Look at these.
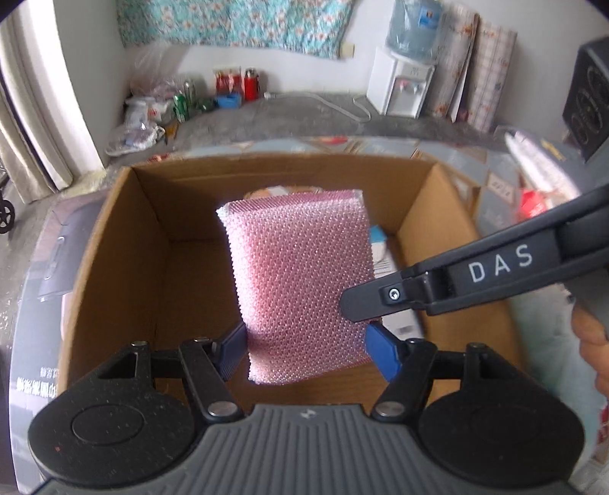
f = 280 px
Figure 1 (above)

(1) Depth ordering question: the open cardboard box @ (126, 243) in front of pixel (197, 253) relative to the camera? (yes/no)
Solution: Yes.
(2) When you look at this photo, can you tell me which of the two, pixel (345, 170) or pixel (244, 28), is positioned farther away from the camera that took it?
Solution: Pixel (244, 28).
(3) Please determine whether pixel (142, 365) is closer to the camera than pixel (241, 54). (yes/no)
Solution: Yes.
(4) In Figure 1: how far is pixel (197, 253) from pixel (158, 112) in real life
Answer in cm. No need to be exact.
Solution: 132 centimetres.
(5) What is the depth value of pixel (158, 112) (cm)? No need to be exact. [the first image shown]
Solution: 118 centimetres.
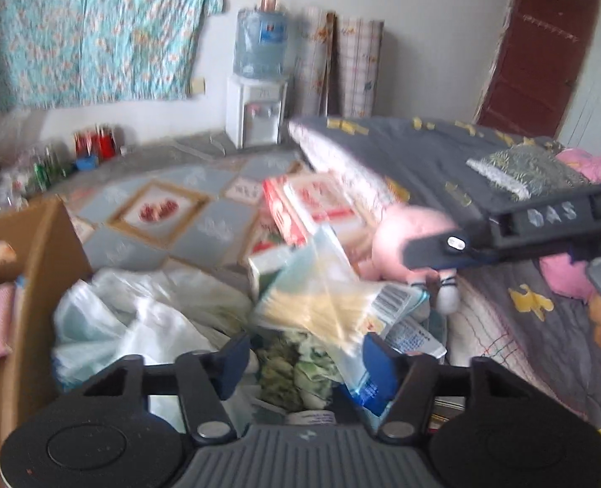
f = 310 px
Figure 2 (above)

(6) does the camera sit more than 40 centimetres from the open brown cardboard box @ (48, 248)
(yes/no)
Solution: No.
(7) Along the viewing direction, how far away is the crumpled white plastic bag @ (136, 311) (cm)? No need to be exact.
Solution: 21 centimetres.
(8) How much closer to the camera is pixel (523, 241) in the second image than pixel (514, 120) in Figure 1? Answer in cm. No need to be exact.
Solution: 152 centimetres.
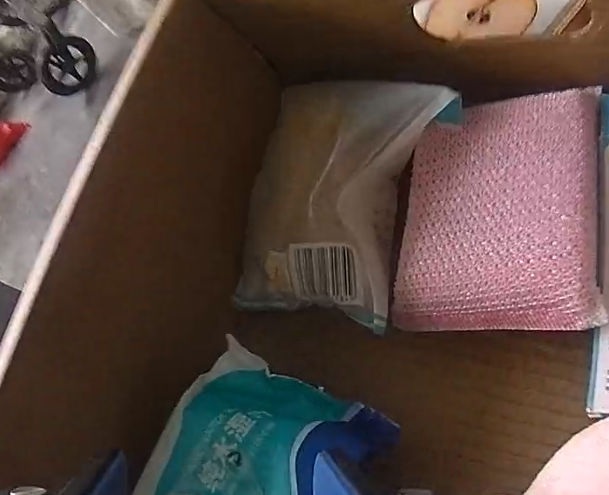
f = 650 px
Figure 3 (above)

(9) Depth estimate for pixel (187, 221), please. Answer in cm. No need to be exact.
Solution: 30 centimetres.
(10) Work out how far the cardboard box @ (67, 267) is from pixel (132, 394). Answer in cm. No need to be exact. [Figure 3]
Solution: 6 centimetres.
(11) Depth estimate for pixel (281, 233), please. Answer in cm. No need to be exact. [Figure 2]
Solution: 42 centimetres.
